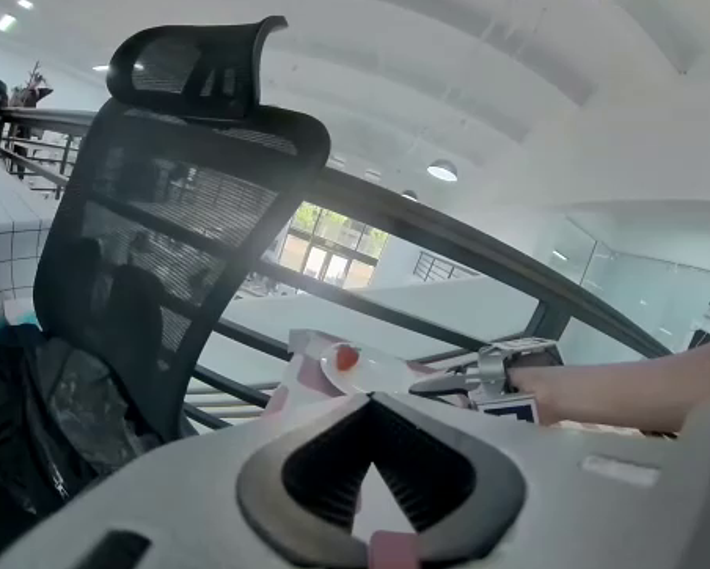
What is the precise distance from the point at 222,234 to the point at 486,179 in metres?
5.63

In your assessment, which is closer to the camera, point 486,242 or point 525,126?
point 486,242

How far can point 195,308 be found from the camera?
279 mm

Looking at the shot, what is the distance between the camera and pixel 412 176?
6.23 metres

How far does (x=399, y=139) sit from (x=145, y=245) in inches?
229.41

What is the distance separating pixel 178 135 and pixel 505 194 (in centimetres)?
490.5

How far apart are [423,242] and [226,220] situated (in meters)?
0.38

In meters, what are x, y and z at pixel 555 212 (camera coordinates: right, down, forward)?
(2.907, -1.046, 2.771)

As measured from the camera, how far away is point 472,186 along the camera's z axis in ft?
16.55

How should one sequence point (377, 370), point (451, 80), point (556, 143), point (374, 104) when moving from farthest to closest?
point (374, 104) > point (451, 80) > point (556, 143) > point (377, 370)

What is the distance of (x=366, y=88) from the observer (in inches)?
149.90

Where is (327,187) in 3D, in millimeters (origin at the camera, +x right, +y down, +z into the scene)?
(-58, -201, 474)

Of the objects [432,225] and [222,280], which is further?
[432,225]

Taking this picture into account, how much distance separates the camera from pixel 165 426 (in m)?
0.25

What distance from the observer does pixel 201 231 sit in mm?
280

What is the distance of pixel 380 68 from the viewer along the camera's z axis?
3227 millimetres

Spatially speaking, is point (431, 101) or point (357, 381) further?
point (431, 101)

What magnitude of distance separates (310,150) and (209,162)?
0.459ft

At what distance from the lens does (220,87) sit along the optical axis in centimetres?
23.9

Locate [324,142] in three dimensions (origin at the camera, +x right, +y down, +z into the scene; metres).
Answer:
(-0.041, -0.186, 0.284)

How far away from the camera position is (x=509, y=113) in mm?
3087

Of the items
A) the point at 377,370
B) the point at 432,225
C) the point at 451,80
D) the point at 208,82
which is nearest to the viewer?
the point at 208,82

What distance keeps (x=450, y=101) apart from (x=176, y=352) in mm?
4953
